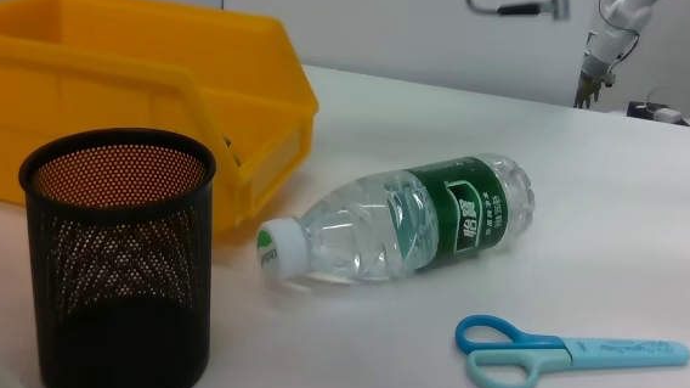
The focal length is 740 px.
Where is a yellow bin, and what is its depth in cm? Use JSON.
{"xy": [43, 67], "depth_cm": 43.5}
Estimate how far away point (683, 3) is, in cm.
218.9
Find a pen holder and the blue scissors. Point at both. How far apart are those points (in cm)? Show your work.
Pen holder: pixel (113, 183), depth ≈ 36.4 cm
Blue scissors: pixel (537, 353), depth ≈ 37.4 cm
Difference across the image ≈ 22.7 cm
Depth difference = 37.4 - 36.4 = 1.0 cm
Straight-line distance = √(difference across the image² + depth difference²) = √(22.7² + 1.0²) = 22.7 cm
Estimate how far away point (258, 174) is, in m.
0.44
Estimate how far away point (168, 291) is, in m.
0.32
